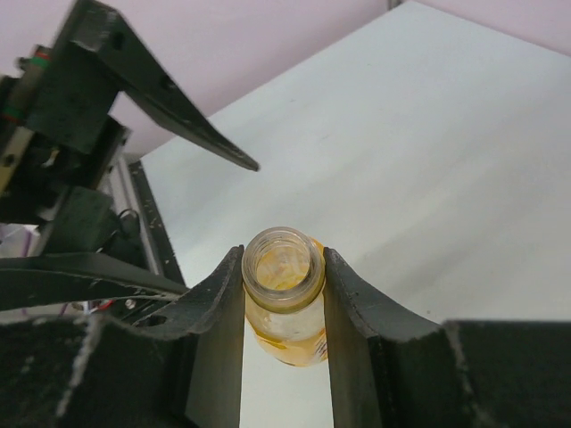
- Of the surface at (230,256) and the surface at (415,179), which one is farther from the camera?
Options: the surface at (230,256) | the surface at (415,179)
- the surface at (415,179)
- Of the surface at (515,306) and the surface at (20,102), which one is farther from the camera?
Options: the surface at (515,306) | the surface at (20,102)
- the surface at (515,306)
- For this image, determine the depth of the surface at (252,400).
Options: 26.0 centimetres | 17.2 centimetres | 39.4 centimetres | 11.3 centimetres
- 39.4 centimetres
- Is the surface at (535,176) less than 70 centimetres out from the lens?
Options: No | Yes
- Yes
- Distance, the surface at (415,179) to the surface at (252,400)?
Options: 9.0 centimetres | 18.0 centimetres | 36.1 centimetres
- 36.1 centimetres
- How far does the surface at (265,388) lie from the point of view of this shot?
Options: 39.8 centimetres | 75.0 centimetres
- 39.8 centimetres
- Kindly provide the distance between the surface at (535,176) and the surface at (265,388).
Options: 43.1 centimetres | 66.0 centimetres
- 43.1 centimetres
